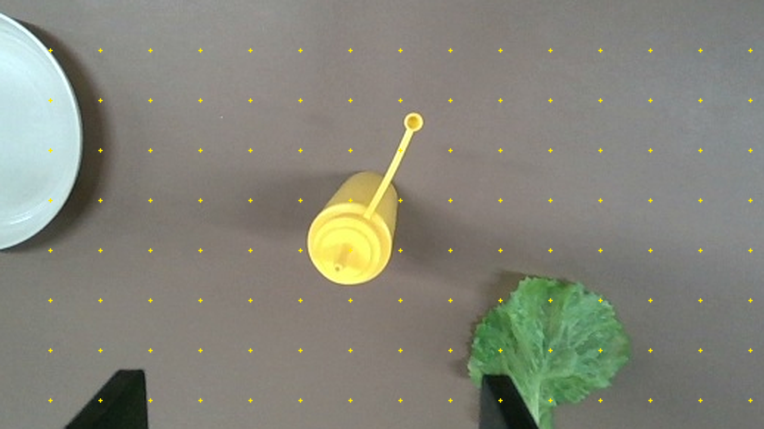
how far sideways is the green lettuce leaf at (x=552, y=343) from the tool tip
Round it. Should be 0.17 m right.
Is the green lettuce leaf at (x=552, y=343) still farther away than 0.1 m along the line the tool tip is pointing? yes
